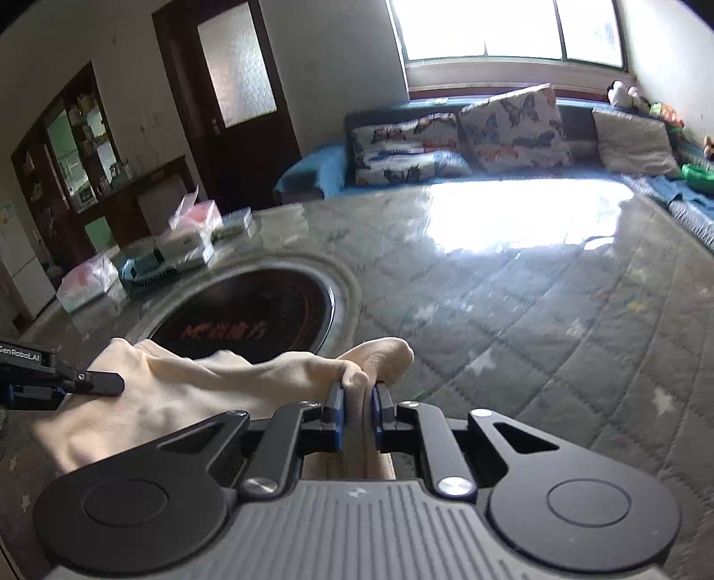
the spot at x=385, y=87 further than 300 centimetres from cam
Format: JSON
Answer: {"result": false}
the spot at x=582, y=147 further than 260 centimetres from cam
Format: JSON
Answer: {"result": false}
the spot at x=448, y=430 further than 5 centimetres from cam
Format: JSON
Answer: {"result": true}
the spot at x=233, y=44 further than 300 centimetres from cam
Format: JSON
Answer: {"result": false}
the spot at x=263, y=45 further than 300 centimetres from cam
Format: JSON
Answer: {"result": false}
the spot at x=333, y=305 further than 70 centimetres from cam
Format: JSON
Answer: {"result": false}
